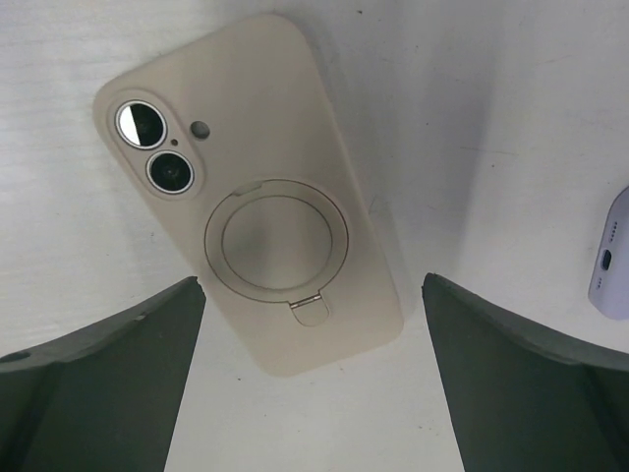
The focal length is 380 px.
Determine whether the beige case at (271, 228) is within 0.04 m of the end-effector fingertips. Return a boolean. true
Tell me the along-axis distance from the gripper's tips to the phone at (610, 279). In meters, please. I'd say 0.022 m.
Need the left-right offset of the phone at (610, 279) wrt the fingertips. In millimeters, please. For the phone at (610, 279): 146 mm right.
